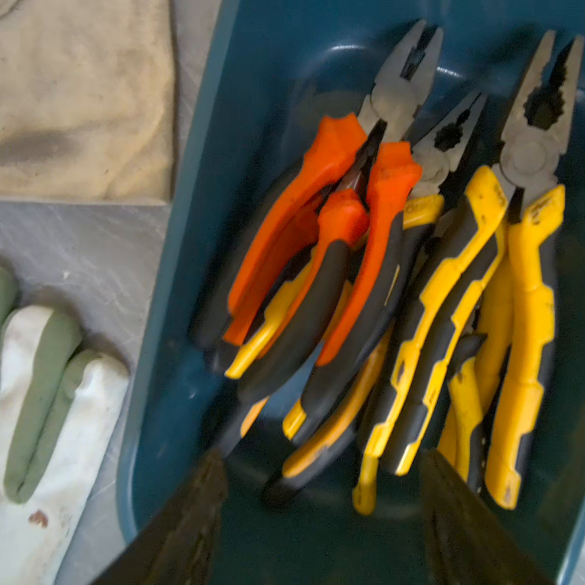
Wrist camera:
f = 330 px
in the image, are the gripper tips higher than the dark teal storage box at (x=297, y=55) No
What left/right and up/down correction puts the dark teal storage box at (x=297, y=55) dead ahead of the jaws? Left: 1.0cm, up: 10.7cm
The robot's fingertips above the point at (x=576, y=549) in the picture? Yes
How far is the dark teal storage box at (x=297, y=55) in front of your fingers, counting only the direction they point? 11.5cm
